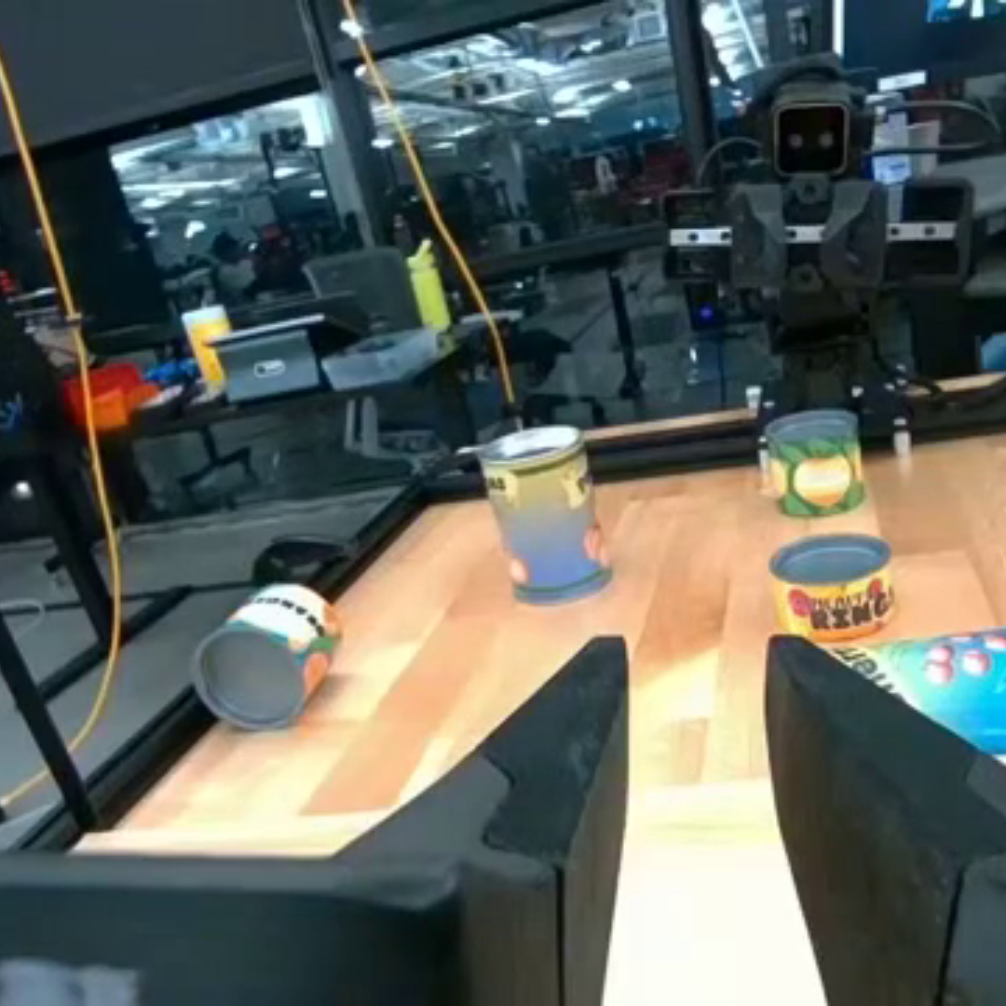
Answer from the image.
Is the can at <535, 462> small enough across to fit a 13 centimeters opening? yes
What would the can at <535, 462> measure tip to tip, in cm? Somewhere around 11.3 centimeters.
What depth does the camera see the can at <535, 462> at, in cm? That's 54.6 centimeters.
